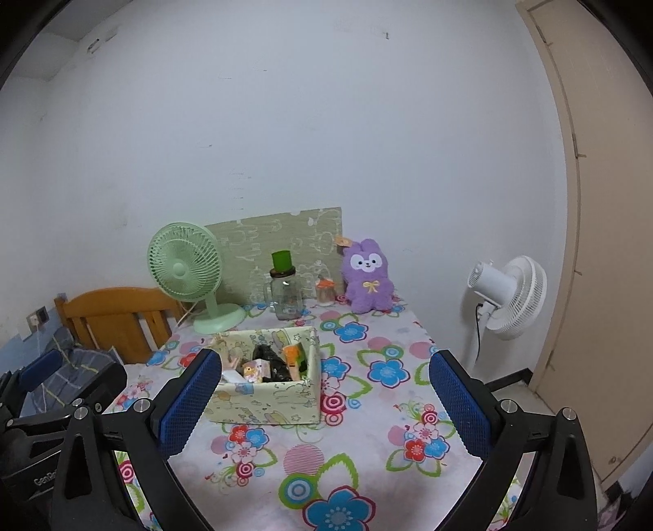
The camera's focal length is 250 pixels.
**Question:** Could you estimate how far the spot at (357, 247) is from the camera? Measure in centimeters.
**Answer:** 74.0 cm

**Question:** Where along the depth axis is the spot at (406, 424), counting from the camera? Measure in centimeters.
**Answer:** 32.2 cm

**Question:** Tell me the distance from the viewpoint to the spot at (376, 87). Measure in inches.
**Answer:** 23.8 in

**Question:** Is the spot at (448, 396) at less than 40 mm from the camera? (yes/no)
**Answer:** no

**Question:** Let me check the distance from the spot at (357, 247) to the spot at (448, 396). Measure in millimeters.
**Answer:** 671 mm

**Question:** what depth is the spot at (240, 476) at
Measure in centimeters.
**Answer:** 25.4 cm

